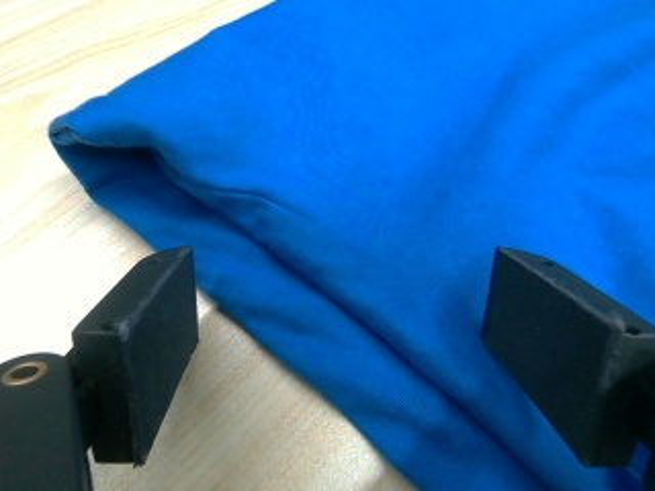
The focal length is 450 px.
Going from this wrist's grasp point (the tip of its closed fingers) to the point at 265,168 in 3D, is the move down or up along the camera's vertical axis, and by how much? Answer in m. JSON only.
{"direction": "up", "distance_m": 0.028}

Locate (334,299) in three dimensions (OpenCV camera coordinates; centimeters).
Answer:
(0.1, 1.1, 9.4)

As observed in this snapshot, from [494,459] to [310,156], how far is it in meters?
0.085

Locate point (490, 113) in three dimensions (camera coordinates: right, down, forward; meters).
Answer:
(0.052, -0.042, 0.144)

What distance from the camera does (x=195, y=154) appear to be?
0.316 ft

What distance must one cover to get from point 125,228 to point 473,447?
0.093 meters

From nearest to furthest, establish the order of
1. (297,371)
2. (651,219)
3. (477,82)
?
(297,371) → (651,219) → (477,82)

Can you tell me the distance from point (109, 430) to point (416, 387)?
0.062 metres

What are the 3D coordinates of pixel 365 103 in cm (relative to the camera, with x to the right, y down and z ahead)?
(1.2, -4.4, 13.8)

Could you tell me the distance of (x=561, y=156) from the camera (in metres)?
0.139

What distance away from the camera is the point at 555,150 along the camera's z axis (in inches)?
5.49

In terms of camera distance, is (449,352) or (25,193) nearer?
(449,352)

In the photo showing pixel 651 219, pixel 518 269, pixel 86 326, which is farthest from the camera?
pixel 651 219

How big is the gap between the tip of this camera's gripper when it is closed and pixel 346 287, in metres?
0.021

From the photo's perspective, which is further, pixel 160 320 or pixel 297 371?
pixel 297 371

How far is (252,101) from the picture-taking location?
0.127m

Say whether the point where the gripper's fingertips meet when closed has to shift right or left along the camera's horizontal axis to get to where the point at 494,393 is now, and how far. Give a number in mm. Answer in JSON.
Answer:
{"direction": "right", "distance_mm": 29}

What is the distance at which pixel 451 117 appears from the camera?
14.1 centimetres

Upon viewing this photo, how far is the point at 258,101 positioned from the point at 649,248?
0.380 ft

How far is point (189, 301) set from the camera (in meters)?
0.087

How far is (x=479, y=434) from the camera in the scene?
92mm

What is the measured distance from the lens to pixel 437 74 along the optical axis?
0.150m

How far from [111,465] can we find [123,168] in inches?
2.51

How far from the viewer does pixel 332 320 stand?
92 millimetres

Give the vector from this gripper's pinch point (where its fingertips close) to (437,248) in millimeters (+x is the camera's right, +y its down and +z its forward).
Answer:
(21, -7, -12)

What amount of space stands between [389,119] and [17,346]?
0.116 metres

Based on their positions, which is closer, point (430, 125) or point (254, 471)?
point (254, 471)
